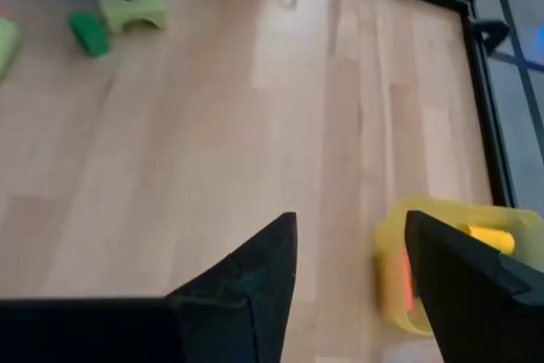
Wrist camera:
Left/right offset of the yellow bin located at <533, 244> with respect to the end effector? 233mm to the right
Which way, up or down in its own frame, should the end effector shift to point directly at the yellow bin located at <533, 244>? down
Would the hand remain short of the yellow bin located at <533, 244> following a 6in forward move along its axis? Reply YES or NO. YES
